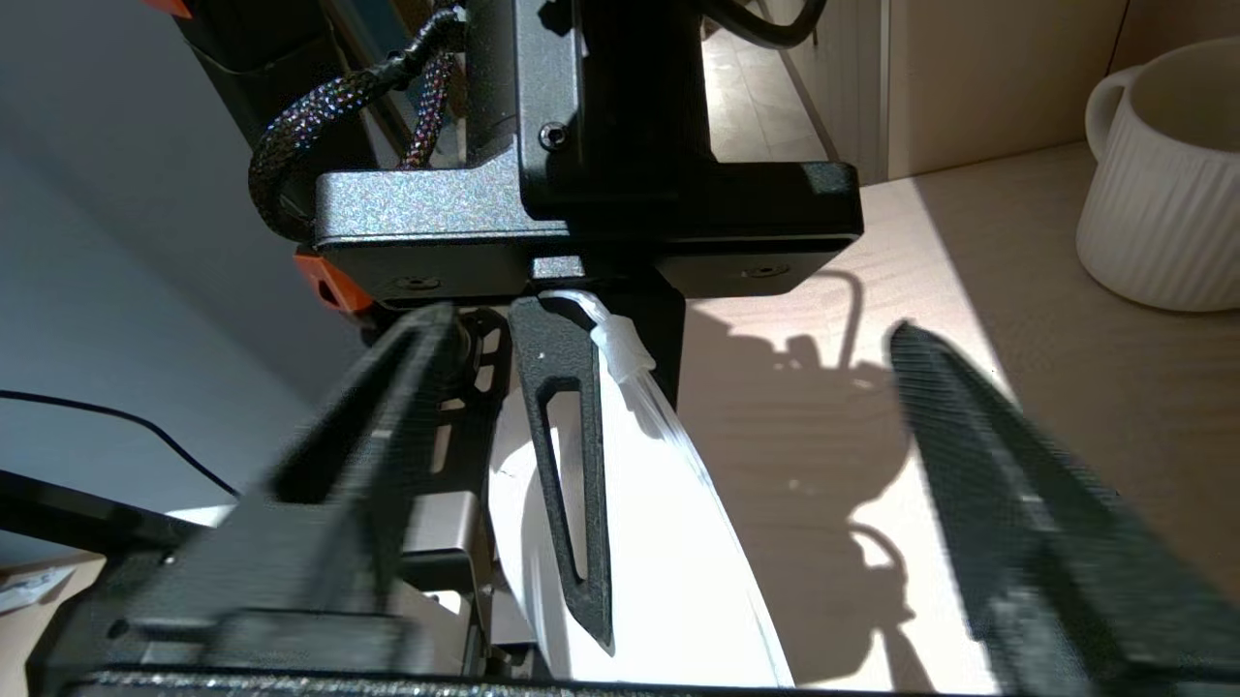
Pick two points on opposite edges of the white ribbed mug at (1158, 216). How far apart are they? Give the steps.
Physical size ≈ 12.1 cm
Edge pixels: (1158, 58), (1158, 307)
Apparent size = 307 − 58 = 249 px
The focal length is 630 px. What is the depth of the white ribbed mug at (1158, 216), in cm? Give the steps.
Distance = focal length × physical size / apparent size = 630 × 12.1 / 249 = 30.6 cm
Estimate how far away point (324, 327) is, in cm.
107.3
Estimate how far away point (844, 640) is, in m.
0.261
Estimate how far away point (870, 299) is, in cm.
37.9
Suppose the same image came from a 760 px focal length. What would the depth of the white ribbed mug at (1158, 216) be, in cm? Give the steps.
Distance = focal length × physical size / apparent size = 760 × 12.1 / 249 = 36.9 cm
